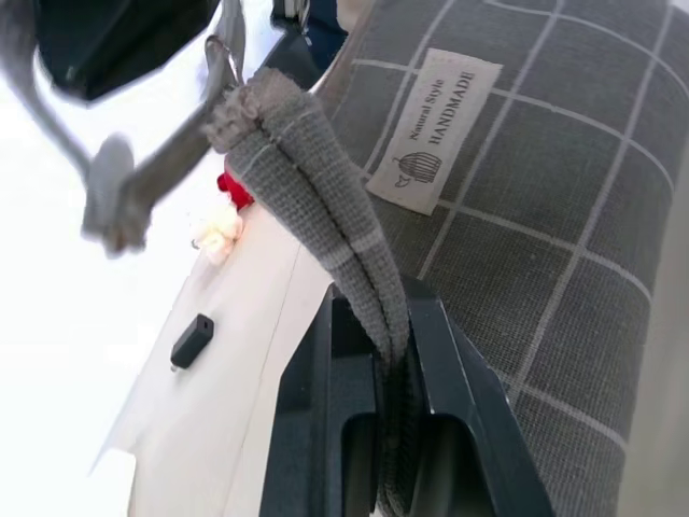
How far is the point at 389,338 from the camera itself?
6.5 cm

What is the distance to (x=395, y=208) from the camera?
0.429 feet

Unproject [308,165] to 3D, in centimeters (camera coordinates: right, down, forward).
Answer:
(-0.5, -1.3, 5.9)

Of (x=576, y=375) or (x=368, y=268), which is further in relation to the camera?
(x=576, y=375)

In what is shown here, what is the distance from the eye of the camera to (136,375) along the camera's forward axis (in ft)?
2.125

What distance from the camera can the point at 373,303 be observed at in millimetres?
64

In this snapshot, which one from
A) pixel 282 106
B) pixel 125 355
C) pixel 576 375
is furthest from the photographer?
pixel 125 355

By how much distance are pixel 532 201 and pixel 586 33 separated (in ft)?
0.221

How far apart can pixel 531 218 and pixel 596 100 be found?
4.9 cm

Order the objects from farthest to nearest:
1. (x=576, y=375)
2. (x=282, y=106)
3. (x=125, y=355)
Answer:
(x=125, y=355) → (x=576, y=375) → (x=282, y=106)

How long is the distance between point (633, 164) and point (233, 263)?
0.509m

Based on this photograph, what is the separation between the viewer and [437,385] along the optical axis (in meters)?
0.060

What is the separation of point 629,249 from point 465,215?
0.147 feet

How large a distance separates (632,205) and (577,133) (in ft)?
0.086

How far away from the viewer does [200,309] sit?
0.591 m

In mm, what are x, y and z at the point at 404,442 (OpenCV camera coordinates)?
(9, 28, 66)

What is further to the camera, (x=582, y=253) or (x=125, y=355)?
(x=125, y=355)

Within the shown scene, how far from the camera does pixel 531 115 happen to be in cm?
12.5

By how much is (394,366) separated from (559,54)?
4.84 inches

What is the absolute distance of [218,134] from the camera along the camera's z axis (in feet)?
0.193

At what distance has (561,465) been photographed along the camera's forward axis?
0.097 meters

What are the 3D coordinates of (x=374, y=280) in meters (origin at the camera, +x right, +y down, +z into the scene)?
(0.005, 0.003, 0.063)

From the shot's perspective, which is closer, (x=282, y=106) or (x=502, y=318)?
(x=282, y=106)
